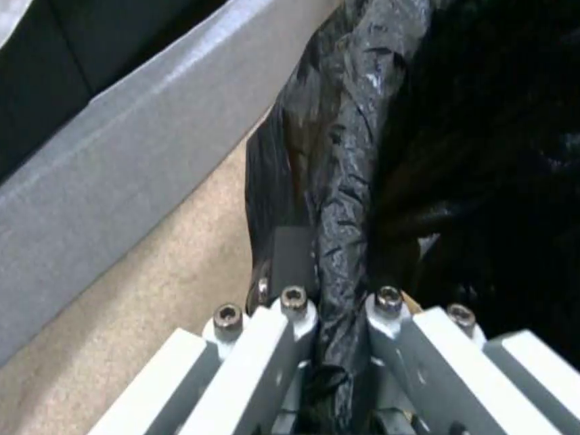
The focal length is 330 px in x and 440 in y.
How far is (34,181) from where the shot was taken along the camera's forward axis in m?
0.370

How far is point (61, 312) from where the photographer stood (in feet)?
1.573

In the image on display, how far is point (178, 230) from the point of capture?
552 mm

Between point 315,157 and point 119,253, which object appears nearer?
point 315,157

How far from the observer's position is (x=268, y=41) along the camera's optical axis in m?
0.597

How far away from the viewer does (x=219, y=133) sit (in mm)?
579

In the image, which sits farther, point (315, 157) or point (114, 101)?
point (114, 101)

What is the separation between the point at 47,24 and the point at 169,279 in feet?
0.943

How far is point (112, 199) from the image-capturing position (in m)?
0.460

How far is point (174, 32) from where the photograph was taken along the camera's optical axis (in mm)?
471

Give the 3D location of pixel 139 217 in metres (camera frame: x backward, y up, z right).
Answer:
(-0.512, 0.000, -0.235)

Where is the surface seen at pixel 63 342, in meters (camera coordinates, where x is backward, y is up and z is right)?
(-0.461, -0.133, -0.319)

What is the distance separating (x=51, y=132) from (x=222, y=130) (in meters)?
0.259

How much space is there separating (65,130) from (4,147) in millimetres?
65

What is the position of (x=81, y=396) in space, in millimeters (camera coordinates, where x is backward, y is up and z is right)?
(-428, -177, -273)

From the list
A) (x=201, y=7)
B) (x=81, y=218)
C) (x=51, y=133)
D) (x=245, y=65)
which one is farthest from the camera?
(x=245, y=65)

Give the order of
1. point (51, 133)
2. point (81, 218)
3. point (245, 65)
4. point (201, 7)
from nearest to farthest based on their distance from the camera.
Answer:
point (51, 133) < point (81, 218) < point (201, 7) < point (245, 65)

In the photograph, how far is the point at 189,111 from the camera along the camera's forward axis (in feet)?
1.655

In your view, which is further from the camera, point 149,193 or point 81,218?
point 149,193

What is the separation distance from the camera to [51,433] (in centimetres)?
40.7

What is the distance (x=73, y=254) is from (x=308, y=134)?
44.2 cm

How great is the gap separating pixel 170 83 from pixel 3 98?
18.6cm

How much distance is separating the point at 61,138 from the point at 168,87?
0.140 metres
